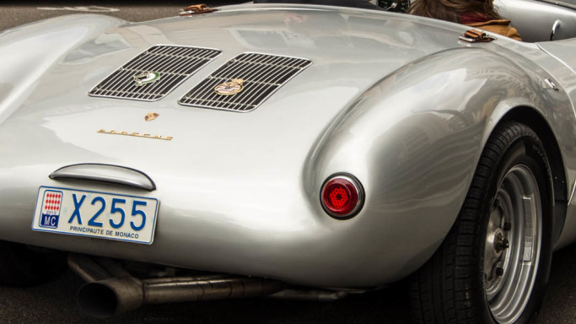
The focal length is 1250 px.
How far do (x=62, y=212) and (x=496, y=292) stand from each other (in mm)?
1185

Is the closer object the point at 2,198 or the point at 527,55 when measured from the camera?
the point at 2,198

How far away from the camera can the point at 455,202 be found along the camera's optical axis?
3.07m

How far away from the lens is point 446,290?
3.14 metres

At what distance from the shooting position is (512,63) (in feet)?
11.5

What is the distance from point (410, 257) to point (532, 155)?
1.88 feet

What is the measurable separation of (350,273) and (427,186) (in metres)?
0.28

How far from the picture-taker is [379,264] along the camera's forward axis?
2967 millimetres

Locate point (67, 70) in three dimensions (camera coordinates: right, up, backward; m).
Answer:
(-0.65, 0.27, -3.70)

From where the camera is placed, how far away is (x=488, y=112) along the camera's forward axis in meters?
3.21

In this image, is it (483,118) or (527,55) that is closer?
(483,118)

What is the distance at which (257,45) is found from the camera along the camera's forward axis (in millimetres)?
3697

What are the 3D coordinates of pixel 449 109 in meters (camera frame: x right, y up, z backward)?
(0.40, 0.13, -3.12)

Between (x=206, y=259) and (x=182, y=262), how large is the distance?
0.07 m

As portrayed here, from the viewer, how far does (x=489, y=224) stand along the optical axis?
335 cm

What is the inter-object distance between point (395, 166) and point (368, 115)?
6.7 inches

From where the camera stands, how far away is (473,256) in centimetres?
313

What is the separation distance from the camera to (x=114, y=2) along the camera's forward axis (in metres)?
11.4

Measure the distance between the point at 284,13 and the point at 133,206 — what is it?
1252 millimetres

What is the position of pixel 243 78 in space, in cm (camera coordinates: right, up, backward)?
(-12, 23, -346)

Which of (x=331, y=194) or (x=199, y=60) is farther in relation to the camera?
(x=199, y=60)
